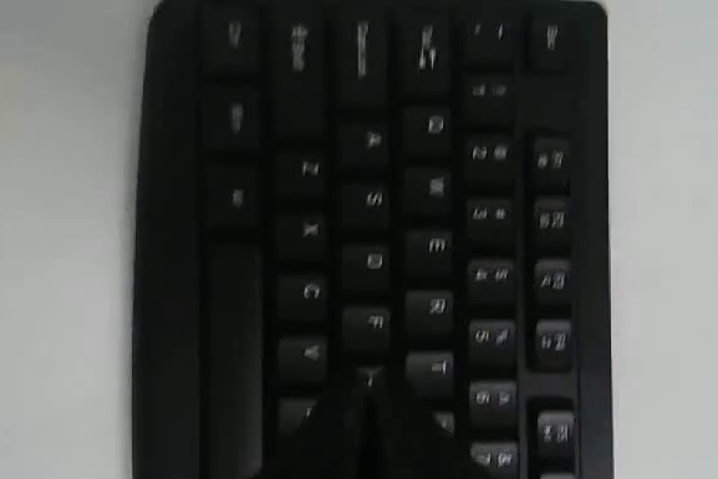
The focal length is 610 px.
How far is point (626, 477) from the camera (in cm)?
21.0
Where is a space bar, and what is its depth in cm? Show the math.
Pixel: (233, 413)
Edge pixels: (207, 375), (262, 375)
Apparent size = 262 - 207 = 55 px
Actual size: about 1.6 cm
Depth = focal length * actual size / apparent size = 610 * 1.6 / 55 = 17.7 cm
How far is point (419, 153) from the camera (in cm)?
18.4
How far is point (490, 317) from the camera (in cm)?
18.6
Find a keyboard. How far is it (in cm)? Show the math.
Pixel: (375, 174)
Edge pixels: (136, 272), (607, 272)
Apparent size = 607 - 136 = 471 px
Actual size: about 14.4 cm
Depth = focal length * actual size / apparent size = 610 * 14.4 / 471 = 18.6 cm
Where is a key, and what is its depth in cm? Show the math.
Pixel: (230, 108)
Edge pixels: (230, 87), (230, 151)
Apparent size = 151 - 87 = 64 px
Actual size: about 1.9 cm
Depth = focal length * actual size / apparent size = 610 * 1.9 / 64 = 18.1 cm
